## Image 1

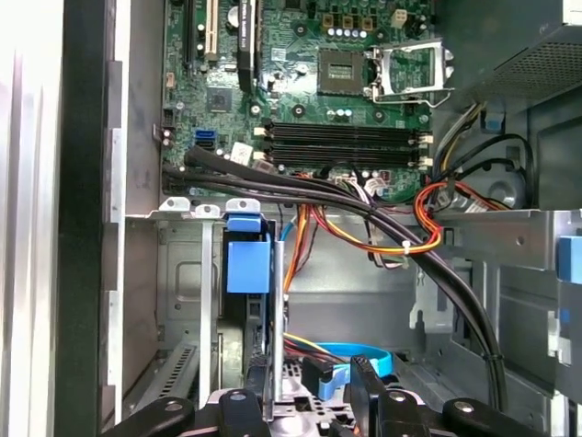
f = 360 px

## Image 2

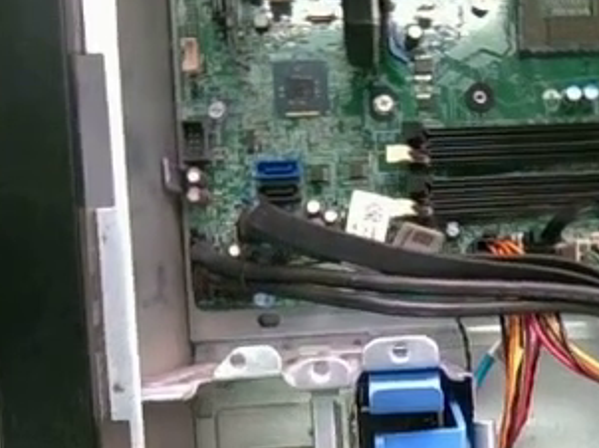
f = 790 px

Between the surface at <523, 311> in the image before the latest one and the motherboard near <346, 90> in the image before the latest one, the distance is 226 millimeters.
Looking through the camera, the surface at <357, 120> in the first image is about 334 millimeters away.
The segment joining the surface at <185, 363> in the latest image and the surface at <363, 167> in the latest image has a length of 104 millimeters.
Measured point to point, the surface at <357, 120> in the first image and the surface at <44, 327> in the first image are 339 millimeters apart.
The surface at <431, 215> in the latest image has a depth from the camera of 307 millimeters.
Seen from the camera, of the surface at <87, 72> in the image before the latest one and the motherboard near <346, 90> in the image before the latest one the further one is the motherboard near <346, 90> in the image before the latest one.
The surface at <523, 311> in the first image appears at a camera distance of 224 millimeters.
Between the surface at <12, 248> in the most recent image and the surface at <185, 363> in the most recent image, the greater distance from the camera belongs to the surface at <185, 363> in the most recent image.
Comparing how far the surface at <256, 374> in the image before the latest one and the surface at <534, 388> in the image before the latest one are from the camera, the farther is the surface at <534, 388> in the image before the latest one.
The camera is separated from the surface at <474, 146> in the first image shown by 353 millimeters.
